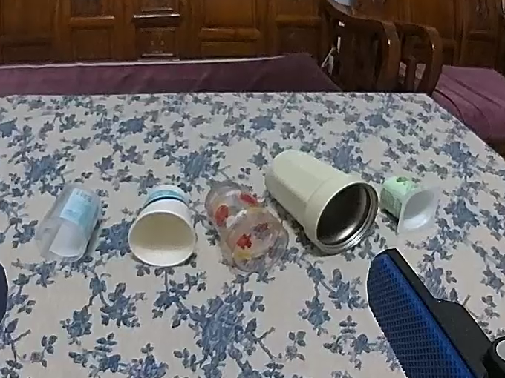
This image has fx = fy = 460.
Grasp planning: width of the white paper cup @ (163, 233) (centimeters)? 7.0 cm
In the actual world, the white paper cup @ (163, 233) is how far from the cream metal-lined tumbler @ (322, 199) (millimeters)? 173 mm
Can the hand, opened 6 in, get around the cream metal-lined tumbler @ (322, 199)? yep
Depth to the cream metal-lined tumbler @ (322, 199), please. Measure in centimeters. 46.7 cm
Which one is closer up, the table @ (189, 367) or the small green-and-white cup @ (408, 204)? the table
